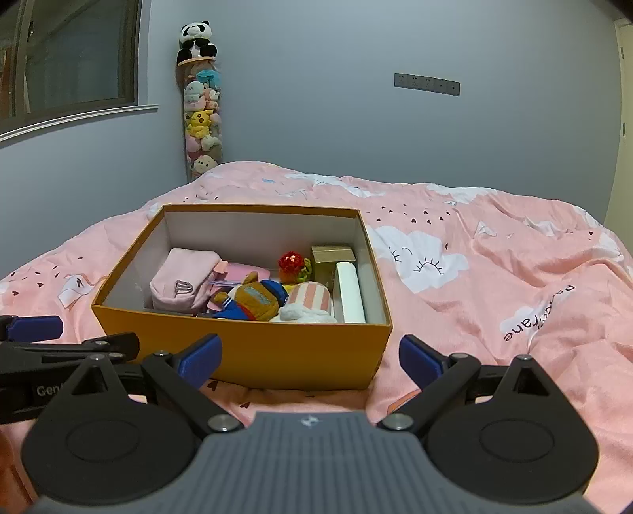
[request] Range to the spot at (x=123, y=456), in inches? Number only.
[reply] 1.5
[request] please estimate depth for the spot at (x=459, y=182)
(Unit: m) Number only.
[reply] 1.705
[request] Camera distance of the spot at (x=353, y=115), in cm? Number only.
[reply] 167.5
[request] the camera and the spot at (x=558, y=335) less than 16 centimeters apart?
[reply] No.
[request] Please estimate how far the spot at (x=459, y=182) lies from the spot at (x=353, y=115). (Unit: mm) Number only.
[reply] 811
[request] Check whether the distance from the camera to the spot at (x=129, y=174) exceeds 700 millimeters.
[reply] Yes.
